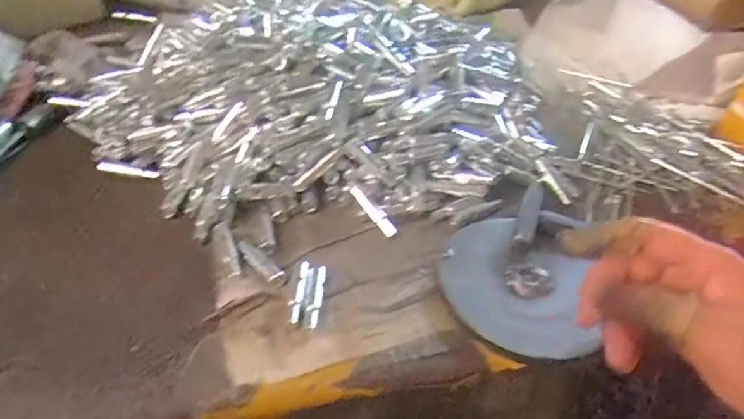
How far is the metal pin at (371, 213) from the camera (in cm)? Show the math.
Edge pixels: (350, 184), (395, 235)
Real size ≈ 5.5 cm
Size in the image = √((395 − 350)² + (235 − 184)²) = 68 px
Focal length ≈ 500 px
Distance = focal length × real size ÷ size in the image = 500 × 5.5 ÷ 68 = 40.4 cm
